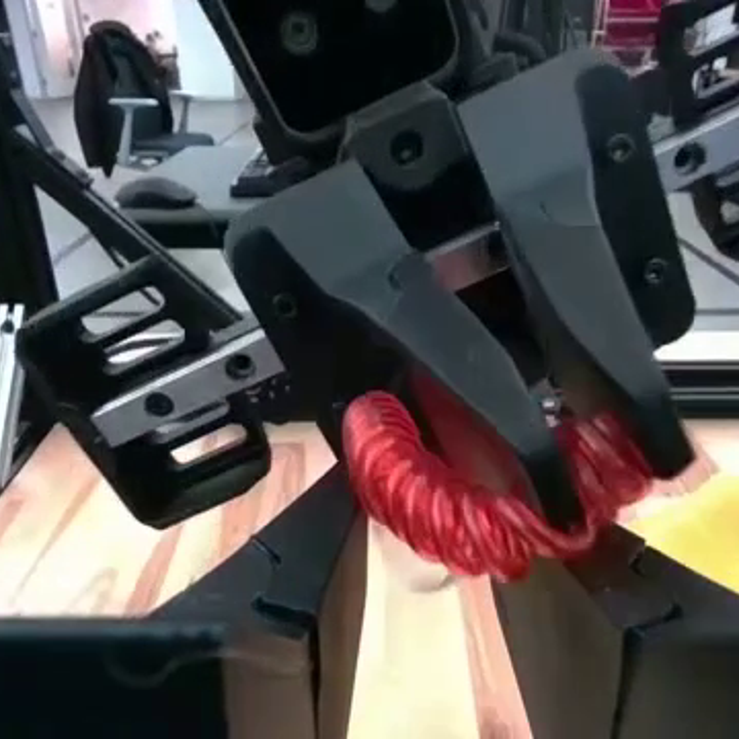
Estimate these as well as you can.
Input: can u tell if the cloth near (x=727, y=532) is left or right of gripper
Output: Right, I think.
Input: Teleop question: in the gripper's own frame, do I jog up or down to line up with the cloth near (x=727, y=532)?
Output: The gripper should go down.
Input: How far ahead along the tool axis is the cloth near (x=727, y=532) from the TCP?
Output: 19.0 cm from the fingertips.
